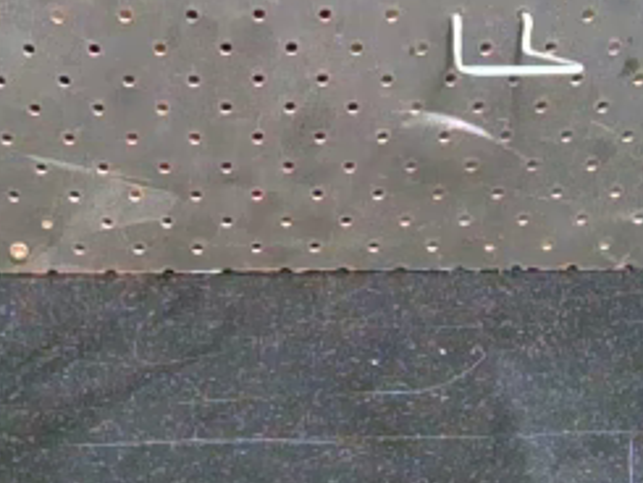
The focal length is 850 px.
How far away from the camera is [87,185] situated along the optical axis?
351 millimetres

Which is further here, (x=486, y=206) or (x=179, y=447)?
(x=486, y=206)

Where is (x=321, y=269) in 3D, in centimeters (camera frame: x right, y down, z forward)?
(-0.1, 1.2, 38.4)

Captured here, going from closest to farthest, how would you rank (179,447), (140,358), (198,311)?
(179,447) < (140,358) < (198,311)

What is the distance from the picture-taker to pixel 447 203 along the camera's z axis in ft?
1.226

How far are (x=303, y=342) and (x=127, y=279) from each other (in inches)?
3.38

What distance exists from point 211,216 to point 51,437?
0.115m

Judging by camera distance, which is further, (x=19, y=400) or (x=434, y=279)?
(x=434, y=279)

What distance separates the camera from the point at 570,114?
359mm

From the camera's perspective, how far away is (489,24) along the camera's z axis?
0.335 metres

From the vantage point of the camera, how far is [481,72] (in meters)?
0.340

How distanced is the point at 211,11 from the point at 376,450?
172 millimetres

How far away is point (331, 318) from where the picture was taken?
36.0 centimetres

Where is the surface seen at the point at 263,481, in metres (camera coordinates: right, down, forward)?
(-0.020, 0.079, 0.288)

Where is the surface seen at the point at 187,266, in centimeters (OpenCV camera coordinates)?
(-6.0, 1.1, 37.6)

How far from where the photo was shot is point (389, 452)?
30.3cm

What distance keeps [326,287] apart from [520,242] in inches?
3.48

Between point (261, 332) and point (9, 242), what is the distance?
11.7cm

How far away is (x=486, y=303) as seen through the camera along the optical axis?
37.5 centimetres

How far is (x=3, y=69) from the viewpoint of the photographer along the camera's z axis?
321mm

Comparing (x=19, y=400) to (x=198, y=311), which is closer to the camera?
(x=19, y=400)

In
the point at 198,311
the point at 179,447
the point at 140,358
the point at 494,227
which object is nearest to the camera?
the point at 179,447

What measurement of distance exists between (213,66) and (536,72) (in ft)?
0.417
